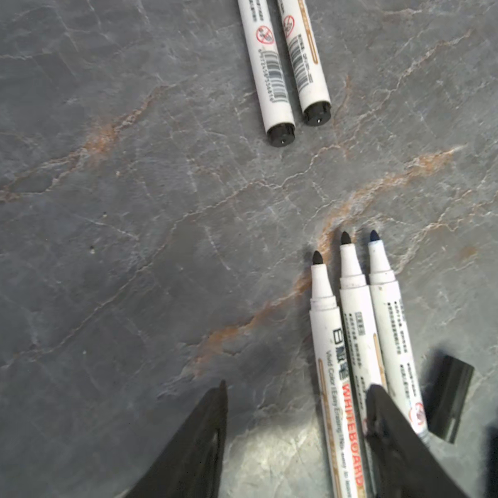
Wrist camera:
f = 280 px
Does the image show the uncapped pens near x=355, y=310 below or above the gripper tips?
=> above
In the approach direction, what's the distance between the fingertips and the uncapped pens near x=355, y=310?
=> 38 mm
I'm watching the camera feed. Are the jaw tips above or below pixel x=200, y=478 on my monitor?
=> above
